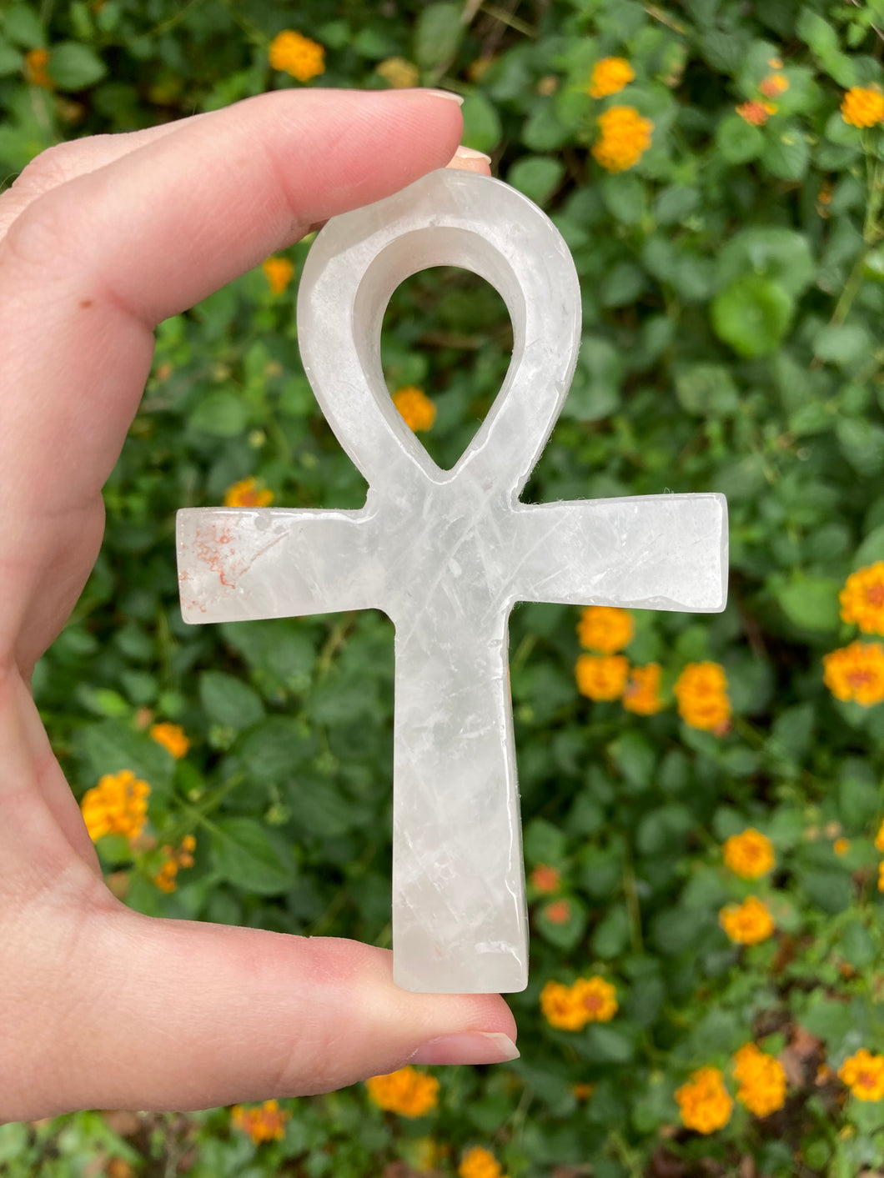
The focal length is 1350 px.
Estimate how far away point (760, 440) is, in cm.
51.1
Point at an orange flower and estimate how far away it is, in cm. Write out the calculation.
Location: (116, 806)
Edge pixels: (88, 832), (145, 781)
Span in the image = √((145 − 88)² + (832 − 781)²) = 76 px
True span ≈ 2.4 cm
Depth = focal length × true span ÷ span in the image = 1350 × 2.4 ÷ 76 = 42.6 cm
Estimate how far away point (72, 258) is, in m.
0.35
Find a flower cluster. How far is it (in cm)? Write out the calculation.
Location: (578, 1003)
Edge pixels: (540, 1007), (615, 998)
Span in the image = √((615 − 540)² + (1007 − 998)²) = 76 px
True span ≈ 2.7 cm
Depth = focal length × true span ÷ span in the image = 1350 × 2.7 ÷ 76 = 48.0 cm
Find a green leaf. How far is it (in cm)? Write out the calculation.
Location: (250, 856)
Edge pixels: (213, 826), (288, 887)
Span in the image = √((288 − 213)² + (887 − 826)²) = 97 px
True span ≈ 3.1 cm
Depth = focal length × true span ÷ span in the image = 1350 × 3.1 ÷ 97 = 43.1 cm
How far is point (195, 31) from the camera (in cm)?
55.3
